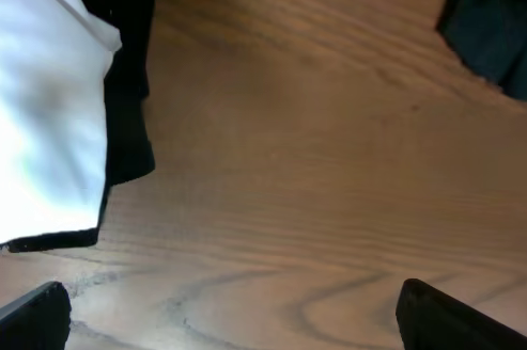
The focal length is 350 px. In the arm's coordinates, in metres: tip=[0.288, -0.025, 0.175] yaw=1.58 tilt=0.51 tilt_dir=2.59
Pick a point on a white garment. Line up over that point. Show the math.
White garment: pixel (0, 48)
Where the gripper would land: (158, 210)
Error right in the picture ≈ -0.078 m
Error up in the picture ≈ 0.086 m
Picture right, in the arm's axes = (cos(yaw), sin(yaw)) = (cos(1.58), sin(1.58)) = (-0.009, 1.000)
Picture up, in the arm's axes = (-sin(yaw), cos(yaw)) = (-1.000, -0.009)
Move = error right × picture right + error up × picture up = -0.078 × (-0.009, 1.000) + 0.086 × (-1.000, -0.009) = (-0.085, -0.079) m
Target = tip + move = (0.288, -0.025) + (-0.085, -0.079) = (0.203, -0.104) m
Distance to move = √((-0.085)² + (-0.079)²) = 0.116 m
Lined up before the move (within 0.02 m)? 0.116 ≥ 0.02, so no
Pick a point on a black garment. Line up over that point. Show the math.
Black garment: pixel (504, 18)
Where the gripper would land: (158, 210)
Error right in the picture ≈ 0.307 m
Error up in the picture ≈ 0.173 m
Picture right, in the arm's axes = (cos(yaw), sin(yaw)) = (cos(1.58), sin(1.58)) = (-0.009, 1.000)
Picture up, in the arm's axes = (-sin(yaw), cos(yaw)) = (-1.000, -0.009)
Move = error right × picture right + error up × picture up = 0.307 × (-0.009, 1.000) + 0.173 × (-1.000, -0.009) = (-0.176, 0.305) m
Target = tip + move = (0.288, -0.025) + (-0.176, 0.305) = (0.112, 0.280) m
Distance to move = √((-0.176)² + 0.305²) = 0.352 m
Lined up before the move (within 0.02 m)? 0.352 ≥ 0.02, so no
